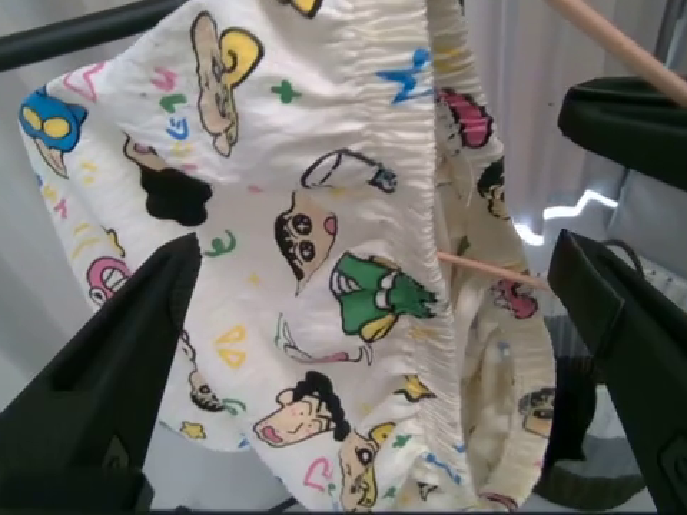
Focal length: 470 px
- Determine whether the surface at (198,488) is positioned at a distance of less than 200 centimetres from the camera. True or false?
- True.
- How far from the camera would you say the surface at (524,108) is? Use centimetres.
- 134.6 centimetres.
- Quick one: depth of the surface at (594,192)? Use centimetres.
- 173.4 centimetres.
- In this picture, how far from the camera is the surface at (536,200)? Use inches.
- 63.3 inches.
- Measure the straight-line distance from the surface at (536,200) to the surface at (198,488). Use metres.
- 1.376 metres.
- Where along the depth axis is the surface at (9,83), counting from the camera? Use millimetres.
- 789 millimetres.
